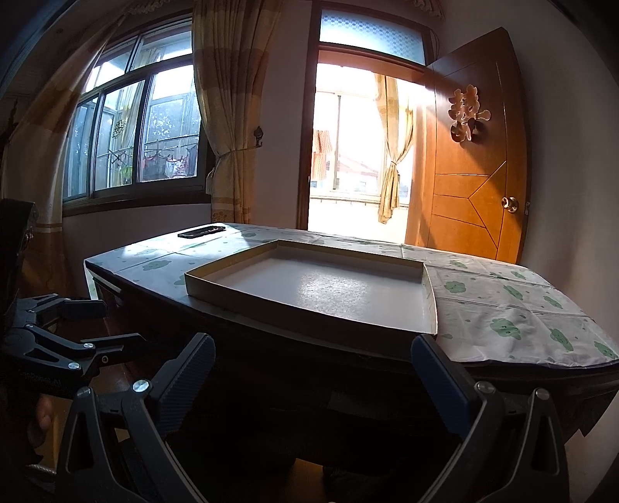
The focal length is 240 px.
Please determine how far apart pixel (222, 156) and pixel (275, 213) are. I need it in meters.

Roughly 0.457 meters in a straight line.

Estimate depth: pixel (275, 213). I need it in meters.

Depth: 1.356 meters.

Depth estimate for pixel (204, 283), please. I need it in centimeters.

24.5 centimeters, roughly.

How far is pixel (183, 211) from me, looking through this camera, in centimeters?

Somewhere near 124.0 centimeters.

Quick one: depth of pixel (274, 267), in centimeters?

39.8 centimeters or so.

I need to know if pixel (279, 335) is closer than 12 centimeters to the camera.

no

